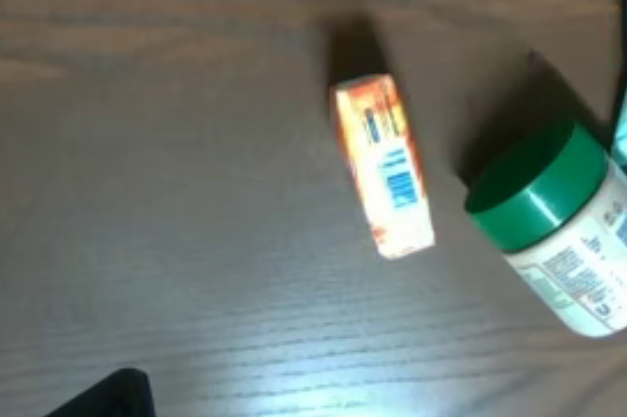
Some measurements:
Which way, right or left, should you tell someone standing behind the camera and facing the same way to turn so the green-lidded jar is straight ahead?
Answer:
Right
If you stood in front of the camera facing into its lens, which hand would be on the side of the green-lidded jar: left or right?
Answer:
Left
